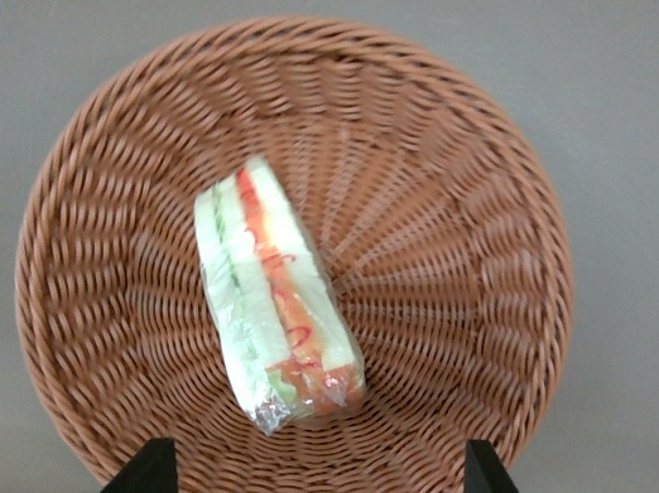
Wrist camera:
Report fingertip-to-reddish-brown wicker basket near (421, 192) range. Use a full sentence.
The reddish-brown wicker basket is located 0.175 metres from the end effector's fingertips.

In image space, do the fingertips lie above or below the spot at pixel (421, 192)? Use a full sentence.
The fingertips appear below the spot at pixel (421, 192) in the 2D image.

